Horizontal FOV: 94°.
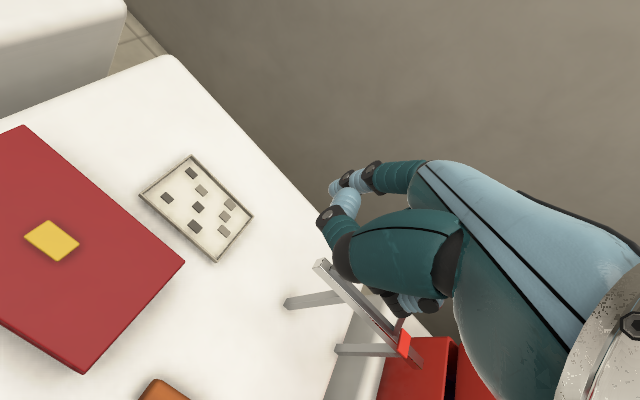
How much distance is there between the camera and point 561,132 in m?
1.075

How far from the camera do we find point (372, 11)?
3.498 feet

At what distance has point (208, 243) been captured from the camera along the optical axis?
18.19 inches

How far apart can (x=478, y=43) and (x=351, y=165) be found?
2.396ft

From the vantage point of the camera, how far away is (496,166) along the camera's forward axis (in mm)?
1244

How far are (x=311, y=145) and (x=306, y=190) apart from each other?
0.320 m

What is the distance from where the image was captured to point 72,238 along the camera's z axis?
0.299 m

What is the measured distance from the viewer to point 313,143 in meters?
1.537

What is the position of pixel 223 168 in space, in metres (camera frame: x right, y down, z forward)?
(-0.171, -0.056, 0.534)

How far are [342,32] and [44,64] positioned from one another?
95.3 cm

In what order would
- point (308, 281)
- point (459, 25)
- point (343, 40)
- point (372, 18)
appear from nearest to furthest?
point (308, 281)
point (459, 25)
point (372, 18)
point (343, 40)

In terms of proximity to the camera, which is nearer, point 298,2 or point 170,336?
point 170,336

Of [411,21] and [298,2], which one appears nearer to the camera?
[411,21]

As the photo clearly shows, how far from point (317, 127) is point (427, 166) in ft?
4.584

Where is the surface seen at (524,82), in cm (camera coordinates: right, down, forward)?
(69.6, -40.0, 102.4)

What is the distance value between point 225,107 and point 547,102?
142.3 centimetres

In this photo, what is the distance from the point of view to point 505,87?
1.055 metres

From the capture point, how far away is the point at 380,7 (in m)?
1.049

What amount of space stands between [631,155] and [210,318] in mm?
1409

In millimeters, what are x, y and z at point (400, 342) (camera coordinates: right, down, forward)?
(120, 212, 447)

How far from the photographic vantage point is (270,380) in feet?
1.524

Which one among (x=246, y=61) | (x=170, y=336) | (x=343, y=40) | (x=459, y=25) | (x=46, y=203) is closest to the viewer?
(x=46, y=203)

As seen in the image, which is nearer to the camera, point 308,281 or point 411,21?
point 308,281
